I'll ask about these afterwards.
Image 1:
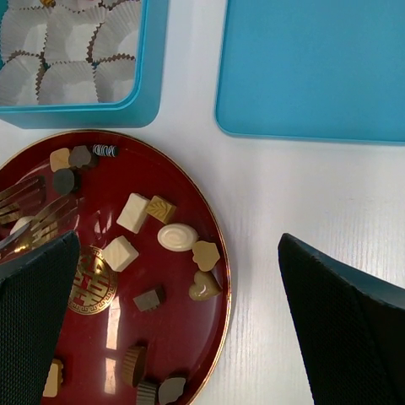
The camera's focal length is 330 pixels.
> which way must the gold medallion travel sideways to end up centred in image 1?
right
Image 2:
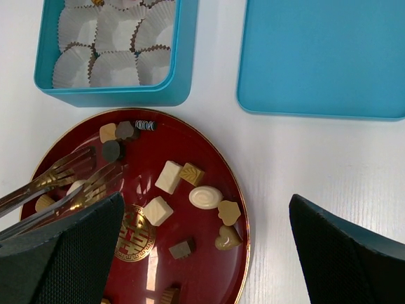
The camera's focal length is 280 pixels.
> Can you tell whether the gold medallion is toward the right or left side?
left
